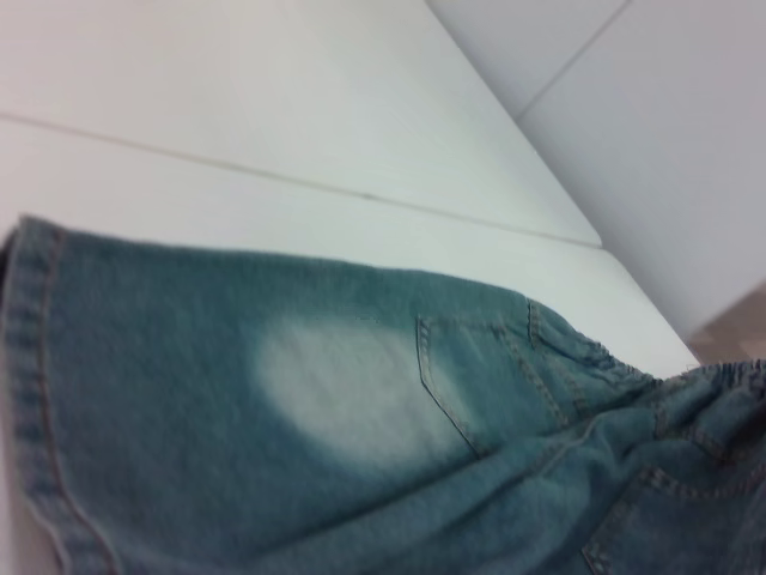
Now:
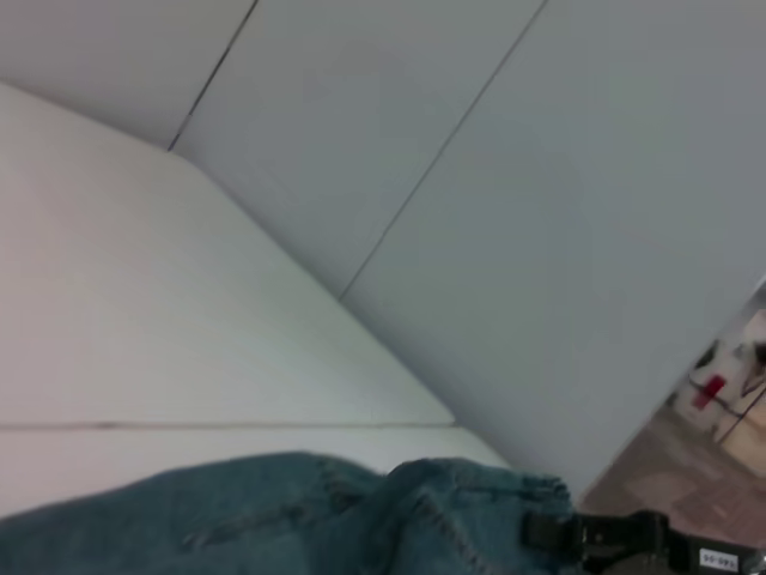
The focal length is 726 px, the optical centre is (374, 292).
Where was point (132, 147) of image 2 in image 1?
out of view
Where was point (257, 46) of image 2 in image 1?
out of view
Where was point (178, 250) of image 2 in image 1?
[397, 61]
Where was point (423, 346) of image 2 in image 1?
[586, 176]
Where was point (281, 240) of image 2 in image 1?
[473, 57]
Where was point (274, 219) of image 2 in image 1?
[469, 37]
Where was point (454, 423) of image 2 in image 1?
[601, 246]
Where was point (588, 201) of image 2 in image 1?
out of view
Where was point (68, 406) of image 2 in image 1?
[347, 179]
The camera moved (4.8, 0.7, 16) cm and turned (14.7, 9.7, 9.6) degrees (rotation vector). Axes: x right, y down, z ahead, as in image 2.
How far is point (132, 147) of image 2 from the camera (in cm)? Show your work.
Match in image 1: out of view, so can't triangulate
Depth by eye ≈ 99.0 cm
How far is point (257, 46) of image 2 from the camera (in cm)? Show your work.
Match in image 1: out of view, so can't triangulate
Depth by eye ≈ 105.5 cm
